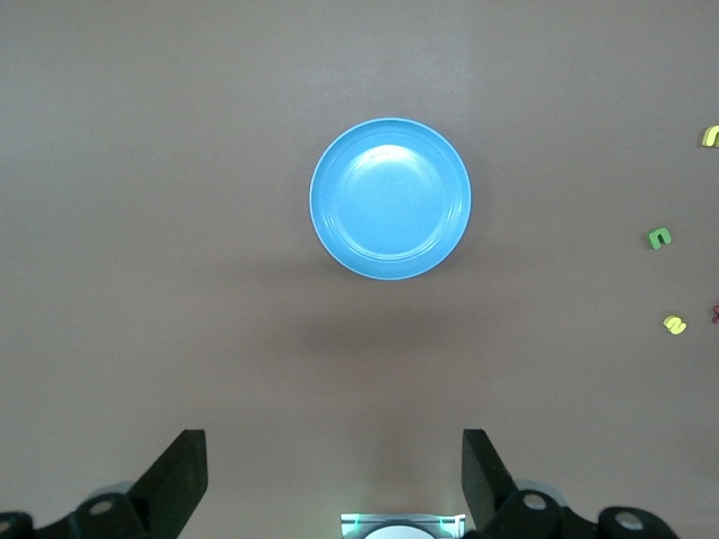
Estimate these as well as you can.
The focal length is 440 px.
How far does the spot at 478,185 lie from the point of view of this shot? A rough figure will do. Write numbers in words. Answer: Fifty-five centimetres.
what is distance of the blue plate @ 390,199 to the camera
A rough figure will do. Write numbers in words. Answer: Fifty-five centimetres.
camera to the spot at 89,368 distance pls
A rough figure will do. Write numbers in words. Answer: Sixty-three centimetres.
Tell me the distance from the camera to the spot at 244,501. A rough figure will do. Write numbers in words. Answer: Sixty-eight centimetres.
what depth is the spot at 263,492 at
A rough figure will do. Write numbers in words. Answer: Sixty-eight centimetres.
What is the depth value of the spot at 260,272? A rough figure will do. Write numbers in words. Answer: Fifty-nine centimetres.
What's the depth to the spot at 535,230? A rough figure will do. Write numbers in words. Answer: Fifty-six centimetres.
